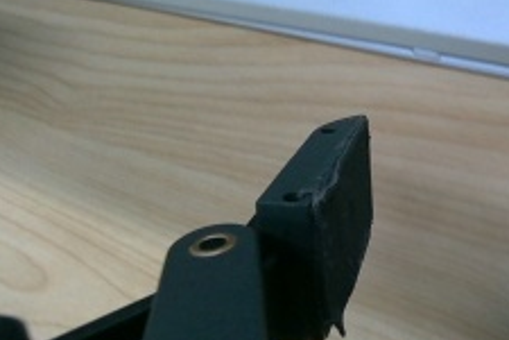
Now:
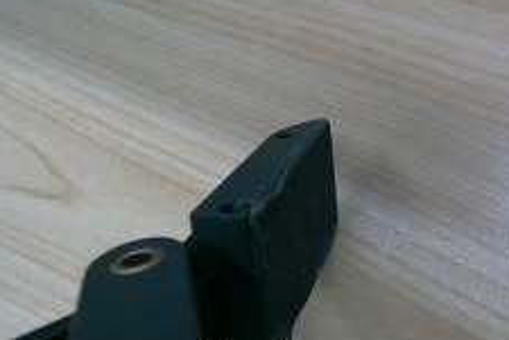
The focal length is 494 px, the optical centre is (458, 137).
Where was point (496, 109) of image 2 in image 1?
out of view
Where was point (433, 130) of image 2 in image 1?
[465, 267]
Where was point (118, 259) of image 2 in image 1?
on the gripper
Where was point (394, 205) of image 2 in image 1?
[437, 339]
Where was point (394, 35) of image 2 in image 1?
[427, 182]
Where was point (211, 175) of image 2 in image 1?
hidden
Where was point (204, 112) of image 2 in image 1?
hidden
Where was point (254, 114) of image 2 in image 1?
hidden
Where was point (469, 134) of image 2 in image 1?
[496, 269]
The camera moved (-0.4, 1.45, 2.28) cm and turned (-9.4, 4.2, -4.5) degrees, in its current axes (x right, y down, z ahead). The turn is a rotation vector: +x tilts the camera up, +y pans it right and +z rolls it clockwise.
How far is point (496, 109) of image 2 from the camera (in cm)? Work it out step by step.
In image 1: out of view, so can't triangulate
Depth: about 11.8 cm
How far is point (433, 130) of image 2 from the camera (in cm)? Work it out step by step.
In image 1: (465, 267)
Lens distortion: small
Without the rotation = (465, 267) rotated by (9.4, -4.2, 4.5) degrees = (422, 182)
Disparity in y = 182 - 130 = 52 px
Pixels from centre = 182 - 137 = 45 px
Depth = (focal length * move down - pixels from centre * move ahead) / disparity = (494 * 1.45 - 45 * 2.28) / 52 = (716.3 - 102.6) / 52 = 613.7 / 52 = 11.8 cm
